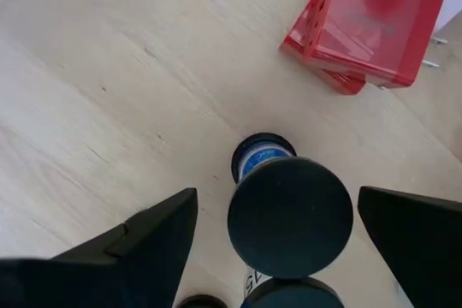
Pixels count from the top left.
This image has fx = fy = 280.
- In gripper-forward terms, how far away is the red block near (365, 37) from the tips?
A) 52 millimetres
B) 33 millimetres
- A) 52 millimetres
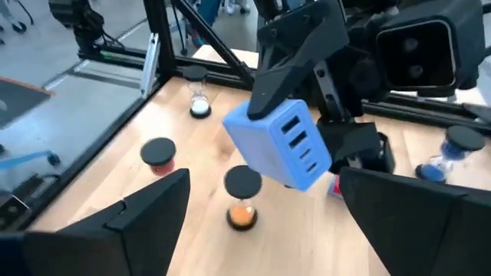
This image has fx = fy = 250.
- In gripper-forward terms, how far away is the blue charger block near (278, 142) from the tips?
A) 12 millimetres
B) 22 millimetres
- B) 22 millimetres
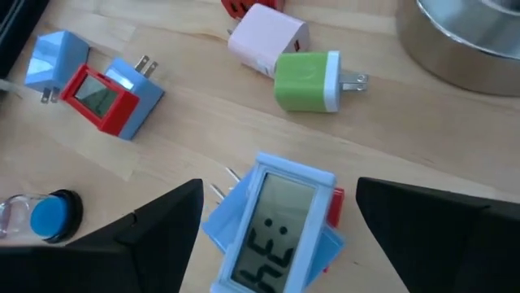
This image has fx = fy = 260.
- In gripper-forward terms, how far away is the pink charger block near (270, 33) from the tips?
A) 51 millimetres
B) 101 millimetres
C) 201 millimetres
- B) 101 millimetres
